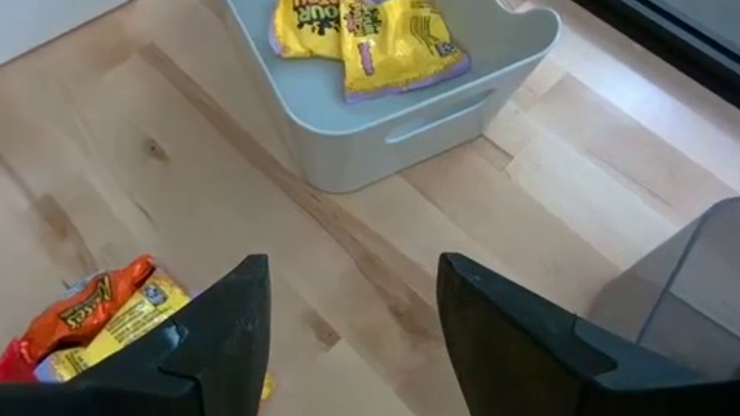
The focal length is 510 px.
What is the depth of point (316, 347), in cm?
25.2
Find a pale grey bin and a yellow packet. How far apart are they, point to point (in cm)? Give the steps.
Pale grey bin: pixel (355, 142), depth ≈ 21.9 cm
Yellow packet: pixel (403, 57), depth ≈ 29.7 cm
Gap across the image ≈ 6.8 cm
Depth gap = 29.7 − 21.9 = 7.8 cm
Straight-line distance = √(gap across the image² + depth gap²) = √(6.8² + 7.8²) = 10.3 cm
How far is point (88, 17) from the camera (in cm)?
33.4
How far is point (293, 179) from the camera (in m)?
0.290
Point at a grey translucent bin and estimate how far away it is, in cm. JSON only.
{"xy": [703, 304], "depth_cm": 25.3}
